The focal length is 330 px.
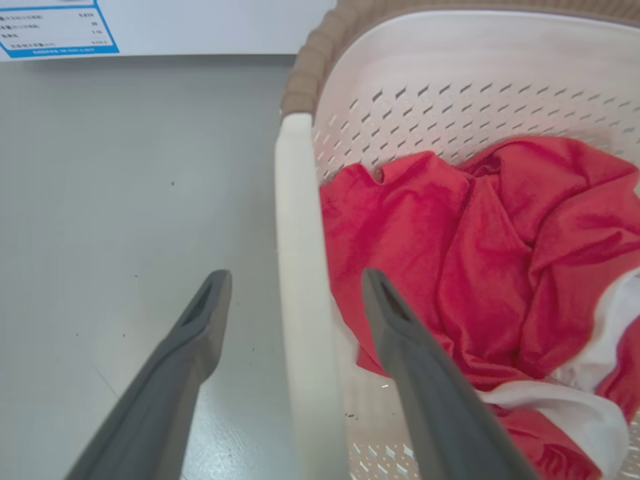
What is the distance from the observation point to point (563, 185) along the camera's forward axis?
0.219m

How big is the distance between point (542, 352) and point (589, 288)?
0.142ft

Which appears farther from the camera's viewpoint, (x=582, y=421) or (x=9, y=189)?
(x=9, y=189)

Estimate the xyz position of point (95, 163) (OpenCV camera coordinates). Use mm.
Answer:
(-164, -56, 228)

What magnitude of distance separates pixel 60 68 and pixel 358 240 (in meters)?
0.254

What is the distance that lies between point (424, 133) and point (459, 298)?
109 mm

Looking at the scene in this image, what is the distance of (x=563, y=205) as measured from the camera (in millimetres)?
211

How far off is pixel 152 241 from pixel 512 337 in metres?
0.245

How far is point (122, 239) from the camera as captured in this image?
0.222 meters

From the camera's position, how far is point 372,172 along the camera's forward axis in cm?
23.6

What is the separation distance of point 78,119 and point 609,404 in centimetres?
36.4

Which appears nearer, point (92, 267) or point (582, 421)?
point (582, 421)

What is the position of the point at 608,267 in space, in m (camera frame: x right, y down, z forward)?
(0.157, 0.015, 0.179)

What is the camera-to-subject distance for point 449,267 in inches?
8.68

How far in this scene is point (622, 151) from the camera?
23.8 cm

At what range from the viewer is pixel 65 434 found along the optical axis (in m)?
0.189

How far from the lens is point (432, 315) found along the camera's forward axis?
218mm

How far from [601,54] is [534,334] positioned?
6.13 inches

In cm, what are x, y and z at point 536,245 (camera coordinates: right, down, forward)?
(13.7, 0.4, 21.1)

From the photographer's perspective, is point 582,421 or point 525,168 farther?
point 525,168

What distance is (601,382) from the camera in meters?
0.171
